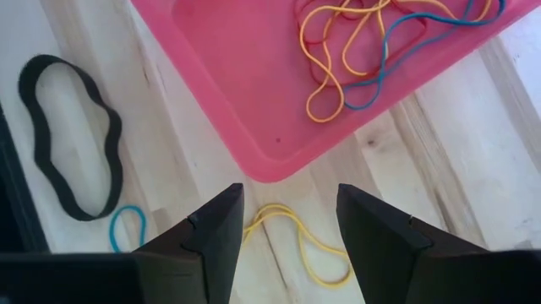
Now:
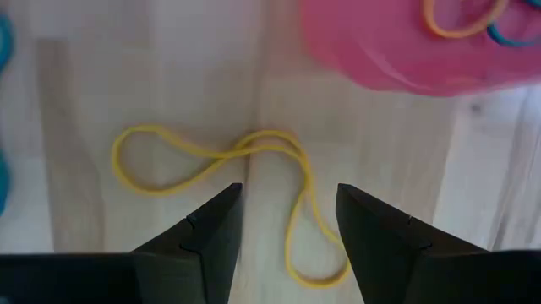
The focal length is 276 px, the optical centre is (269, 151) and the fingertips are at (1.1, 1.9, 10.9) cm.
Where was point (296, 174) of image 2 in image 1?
[291, 223]
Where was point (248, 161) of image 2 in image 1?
[264, 226]
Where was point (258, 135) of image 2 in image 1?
[262, 210]
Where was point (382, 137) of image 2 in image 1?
[326, 181]
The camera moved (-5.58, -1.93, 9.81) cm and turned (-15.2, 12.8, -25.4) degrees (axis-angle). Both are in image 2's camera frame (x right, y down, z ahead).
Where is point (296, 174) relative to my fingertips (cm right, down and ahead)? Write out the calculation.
In image 1: (291, 223)
Lens distortion: small
Without the rotation = (291, 223) rotated by (15.2, -12.8, 25.4) degrees = (214, 140)
Disparity in x = 214 - 296 = -82 px
Pixels from centre = 214 - 269 = -55 px
Depth = (focal length * move right - pixels from centre * move ahead) / disparity = (276 * (-5.58) - (-55) * 9.81) / (-82) = (-1540.08 - (-539.55)) / (-82) = -1000.53 / (-82) = 12.2 cm
Right of the camera = (x - centre x) * depth / focal length = (296 - 269) * 12.2 / 276 = 1.2 cm
Down from the camera = (y - centre y) * depth / focal length = (174 - 151) * 12.2 / 276 = 1.0 cm
From the fingertips = (right, down, depth) - fingertips = (1.2, 1.0, 12.2) - (1.1, 1.9, 10.9) = (0.1, -0.9, 1.3) cm
Would the fingertips close on that exact spot? maybe
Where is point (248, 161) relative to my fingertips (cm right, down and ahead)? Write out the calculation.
In image 1: (264, 226)
Lens distortion: small
Without the rotation = (264, 226) rotated by (15.2, -12.8, 25.4) degrees = (188, 131)
Disparity in x = 188 - 248 = -60 px
Pixels from centre = 188 - 269 = -81 px
Depth = (focal length * move right - pixels from centre * move ahead) / disparity = (276 * (-5.58) - (-81) * 9.81) / (-60) = (-1540.08 - (-794.61)) / (-60) = -745.47 / (-60) = 12.4 cm
Right of the camera = (x - centre x) * depth / focal length = (248 - 269) * 12.4 / 276 = -0.9 cm
Down from the camera = (y - centre y) * depth / focal length = (161 - 151) * 12.4 / 276 = 0.4 cm
From the fingertips = (right, down, depth) - fingertips = (-0.9, 0.4, 12.4) - (1.1, 1.9, 10.9) = (-2.0, -1.5, 1.5) cm
Would the fingertips close on that exact spot? no
